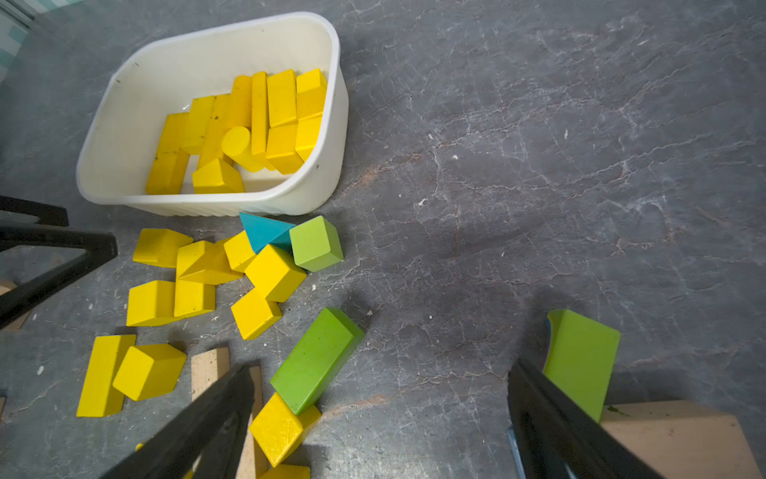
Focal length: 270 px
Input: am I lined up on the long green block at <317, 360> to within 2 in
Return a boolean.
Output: false
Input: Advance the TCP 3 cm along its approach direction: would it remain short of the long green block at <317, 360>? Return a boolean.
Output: true
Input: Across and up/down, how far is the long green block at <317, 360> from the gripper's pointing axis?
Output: left 1.6 in and down 2.6 in
